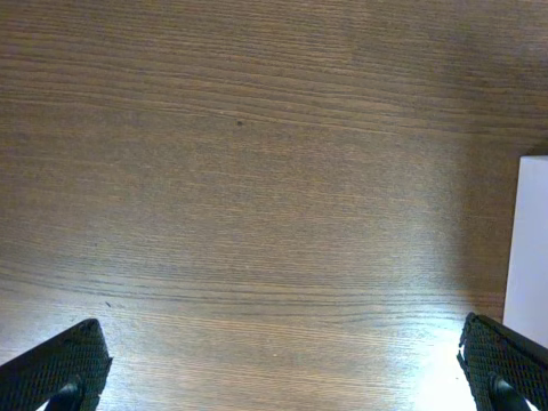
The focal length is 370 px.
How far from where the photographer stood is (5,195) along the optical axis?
12.67 inches

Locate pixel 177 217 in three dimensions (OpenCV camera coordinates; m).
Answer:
(-0.081, 0.010, 0.317)

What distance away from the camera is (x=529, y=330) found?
27.8 cm

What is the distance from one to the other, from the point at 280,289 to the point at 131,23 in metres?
0.245

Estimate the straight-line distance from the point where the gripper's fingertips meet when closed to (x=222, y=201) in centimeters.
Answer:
22.4

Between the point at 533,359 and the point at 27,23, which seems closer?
the point at 533,359

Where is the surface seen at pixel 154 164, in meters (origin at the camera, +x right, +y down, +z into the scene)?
(-0.098, -0.033, 0.308)

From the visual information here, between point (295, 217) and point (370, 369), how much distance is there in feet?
0.525

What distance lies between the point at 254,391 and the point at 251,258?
0.434 feet

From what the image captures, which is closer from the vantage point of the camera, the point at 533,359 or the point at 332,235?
the point at 533,359

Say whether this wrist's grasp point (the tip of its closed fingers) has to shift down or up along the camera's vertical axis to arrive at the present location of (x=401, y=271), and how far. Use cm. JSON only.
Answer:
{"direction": "down", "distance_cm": 2.3}

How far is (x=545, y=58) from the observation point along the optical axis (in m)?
0.272

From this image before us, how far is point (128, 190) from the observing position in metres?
0.314

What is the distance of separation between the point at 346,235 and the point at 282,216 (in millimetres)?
56

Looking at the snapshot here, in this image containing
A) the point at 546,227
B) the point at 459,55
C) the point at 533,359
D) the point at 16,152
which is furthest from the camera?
the point at 16,152

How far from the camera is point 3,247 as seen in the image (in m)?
0.332

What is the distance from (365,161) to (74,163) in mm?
240

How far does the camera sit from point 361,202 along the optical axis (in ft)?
0.999

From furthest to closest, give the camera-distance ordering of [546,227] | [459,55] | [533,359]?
[459,55]
[546,227]
[533,359]

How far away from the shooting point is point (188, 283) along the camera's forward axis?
32.9 cm

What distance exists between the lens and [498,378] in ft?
0.257

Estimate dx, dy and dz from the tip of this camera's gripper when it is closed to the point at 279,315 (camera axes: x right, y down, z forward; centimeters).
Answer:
(0.2, 6.4, 23.5)

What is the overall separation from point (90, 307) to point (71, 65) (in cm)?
20.7

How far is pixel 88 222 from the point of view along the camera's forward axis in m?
0.322

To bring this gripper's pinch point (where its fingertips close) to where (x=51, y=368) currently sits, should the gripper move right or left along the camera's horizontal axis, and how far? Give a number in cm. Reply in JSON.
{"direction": "left", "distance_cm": 4.7}

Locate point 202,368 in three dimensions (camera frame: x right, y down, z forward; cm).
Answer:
(-6.6, 15.2, 34.6)

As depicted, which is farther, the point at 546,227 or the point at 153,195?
the point at 153,195
